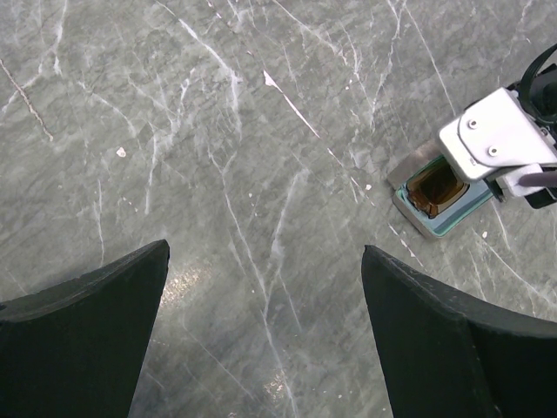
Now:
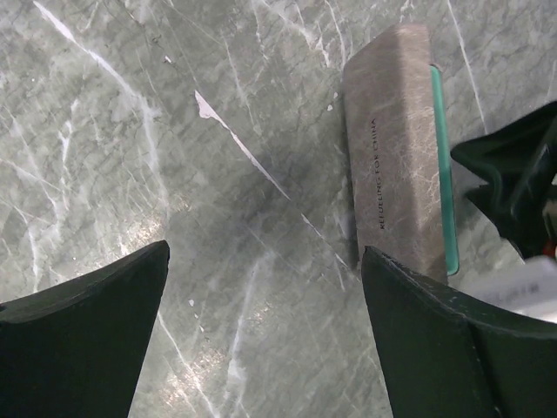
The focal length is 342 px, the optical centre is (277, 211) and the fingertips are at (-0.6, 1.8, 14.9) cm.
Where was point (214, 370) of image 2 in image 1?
[262, 245]
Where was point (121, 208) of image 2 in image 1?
[211, 130]
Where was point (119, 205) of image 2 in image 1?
[210, 128]
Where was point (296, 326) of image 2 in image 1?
[322, 223]
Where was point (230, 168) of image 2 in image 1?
[282, 115]
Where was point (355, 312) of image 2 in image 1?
[365, 219]
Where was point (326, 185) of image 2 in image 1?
[344, 132]
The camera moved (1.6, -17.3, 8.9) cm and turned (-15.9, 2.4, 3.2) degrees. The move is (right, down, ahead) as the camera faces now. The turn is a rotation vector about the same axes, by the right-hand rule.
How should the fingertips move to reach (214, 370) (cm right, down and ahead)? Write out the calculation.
Match in image 1: (262, 245)
Lens distortion: small
With the camera's turn undone = (262, 245) rotated by (15.9, -2.4, -3.2) degrees = (247, 151)
Shift in y = 151 - 370 = -219 px
Pixels from centre = 151 - 211 = -60 px
Depth = (focal length · move down - pixels from centre · move ahead) / shift = (342 · (-17.3) - (-60) · 8.9) / (-219) = (-5916.6 - (-534)) / (-219) = -5382.6 / (-219) = 24.6 cm
Right of the camera ≈ -4.6 cm
Down from the camera ≈ 11.6 cm
From the fingertips = (right, down, depth) - fingertips = (-4.6, 11.6, 24.6) - (-0.6, 1.8, 14.9) = (-4.0, 9.8, 9.7) cm
Between the fingers? no
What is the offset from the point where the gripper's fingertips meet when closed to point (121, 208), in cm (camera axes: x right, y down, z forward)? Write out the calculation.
Match in image 1: (211, 130)
Lens distortion: small
With the camera's turn undone = (211, 130) rotated by (15.9, -2.4, -3.2) degrees = (180, 23)
Shift in y = 23 - 208 = -185 px
Pixels from centre = 23 - 211 = -188 px
Depth = (focal length · move down - pixels from centre · move ahead) / shift = (342 · (-17.3) - (-188) · 8.9) / (-185) = (-5916.6 - (-1673.2)) / (-185) = -4243.4 / (-185) = 22.9 cm
Right of the camera = (x - centre x) · depth / focal length = (121 - 277) · 22.9 / 342 = -10.4 cm
Down from the camera = (y - centre y) · depth / focal length = (208 - 211) · 22.9 / 342 = -0.2 cm
From the fingertips = (right, down, depth) - fingertips = (-10.4, -0.2, 22.9) - (-0.6, 1.8, 14.9) = (-9.8, -2.0, 8.0) cm
Between the fingers? no
